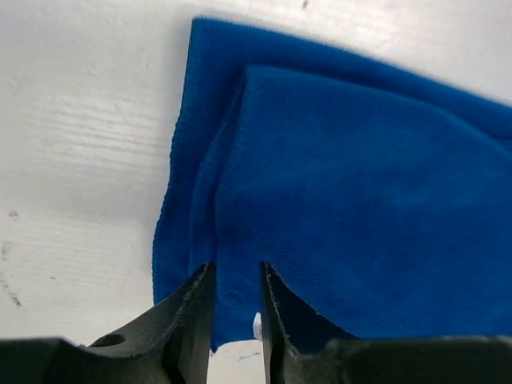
the blue cloth at pixel (328,164) ahead of fingertips along the approach axis = 5 centimetres
sideways alignment to the blue cloth at pixel (328,164) = Right 4 centimetres
